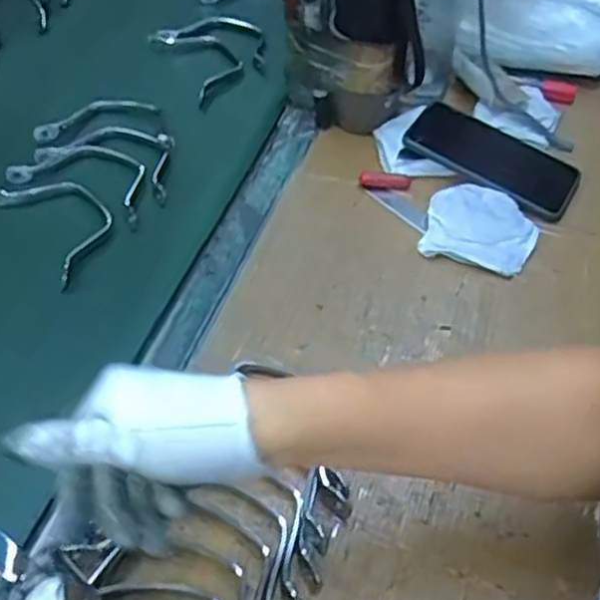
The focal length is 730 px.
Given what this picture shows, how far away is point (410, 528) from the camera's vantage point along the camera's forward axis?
1.573 feet

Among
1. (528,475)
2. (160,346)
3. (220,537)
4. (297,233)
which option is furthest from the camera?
(297,233)

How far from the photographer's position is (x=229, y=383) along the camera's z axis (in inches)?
14.43

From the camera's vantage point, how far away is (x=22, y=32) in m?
0.865

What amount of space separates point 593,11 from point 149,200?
0.504 metres

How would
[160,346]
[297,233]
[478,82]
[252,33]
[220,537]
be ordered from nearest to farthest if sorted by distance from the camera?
[220,537], [160,346], [297,233], [478,82], [252,33]

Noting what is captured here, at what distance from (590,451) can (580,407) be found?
2.5 cm

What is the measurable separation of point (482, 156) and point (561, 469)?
1.240 feet

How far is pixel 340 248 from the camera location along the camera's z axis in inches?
25.40

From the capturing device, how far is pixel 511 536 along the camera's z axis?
18.81 inches

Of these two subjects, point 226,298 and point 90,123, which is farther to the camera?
point 90,123

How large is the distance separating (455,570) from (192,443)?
0.707 ft

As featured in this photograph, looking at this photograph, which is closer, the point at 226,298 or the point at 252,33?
the point at 226,298

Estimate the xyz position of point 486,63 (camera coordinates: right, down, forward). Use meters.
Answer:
(0.203, -0.257, 0.787)

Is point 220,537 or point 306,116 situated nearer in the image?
point 220,537

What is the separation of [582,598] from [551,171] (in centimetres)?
39.9

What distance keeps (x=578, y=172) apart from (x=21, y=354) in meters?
0.545

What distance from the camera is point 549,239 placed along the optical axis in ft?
2.145

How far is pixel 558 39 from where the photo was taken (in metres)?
0.786

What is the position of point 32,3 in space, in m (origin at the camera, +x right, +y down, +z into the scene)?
(-0.326, -0.362, 0.880)

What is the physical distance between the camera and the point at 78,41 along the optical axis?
0.896 metres

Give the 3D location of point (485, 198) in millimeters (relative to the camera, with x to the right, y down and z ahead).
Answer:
(168, -91, 656)

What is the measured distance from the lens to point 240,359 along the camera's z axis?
0.566 metres
